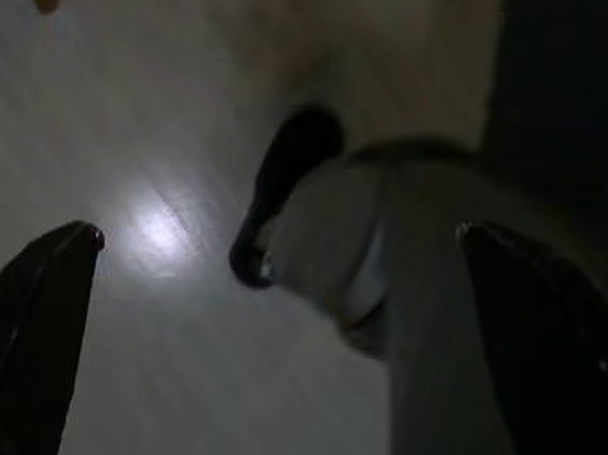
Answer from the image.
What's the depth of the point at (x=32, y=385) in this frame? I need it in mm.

roughly 77mm

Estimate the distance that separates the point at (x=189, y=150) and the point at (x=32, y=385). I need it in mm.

roughly 508mm

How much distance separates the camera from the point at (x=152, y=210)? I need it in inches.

roughly 22.7in

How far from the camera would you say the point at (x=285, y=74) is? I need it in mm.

roughly 566mm

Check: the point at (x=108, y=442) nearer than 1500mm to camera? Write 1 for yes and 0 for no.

1

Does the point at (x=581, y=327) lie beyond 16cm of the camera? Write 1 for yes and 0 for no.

0

